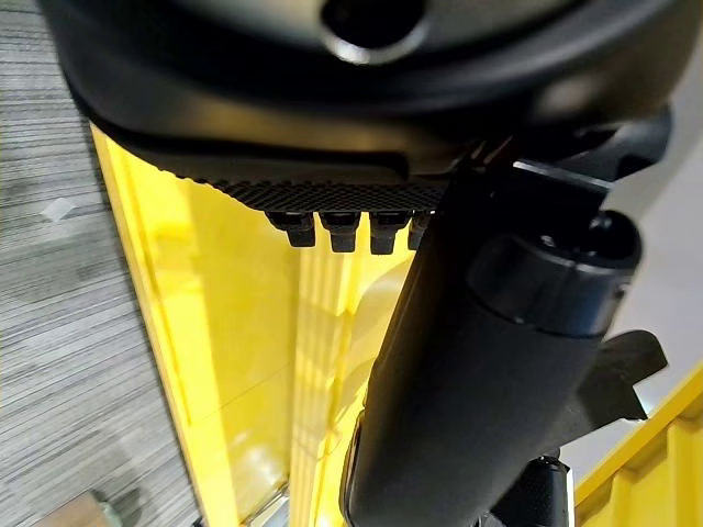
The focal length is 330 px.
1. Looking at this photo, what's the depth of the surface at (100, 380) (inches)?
approx. 28.0 inches
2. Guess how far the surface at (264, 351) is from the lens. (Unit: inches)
approx. 31.7 inches
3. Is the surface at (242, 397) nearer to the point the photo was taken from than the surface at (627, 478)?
no
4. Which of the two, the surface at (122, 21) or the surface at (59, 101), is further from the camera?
the surface at (59, 101)
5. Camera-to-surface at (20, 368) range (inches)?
approx. 23.3 inches
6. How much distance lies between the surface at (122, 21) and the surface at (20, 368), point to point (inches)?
approx. 32.9 inches
